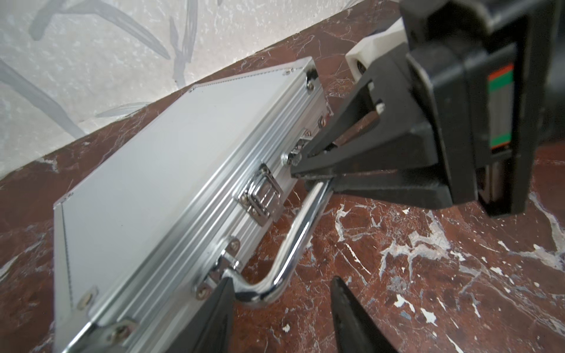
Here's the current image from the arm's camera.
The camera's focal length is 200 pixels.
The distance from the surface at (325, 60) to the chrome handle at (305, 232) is 0.40 m.
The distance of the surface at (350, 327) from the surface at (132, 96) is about 0.49 m.
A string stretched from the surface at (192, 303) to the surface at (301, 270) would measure 0.13 m.
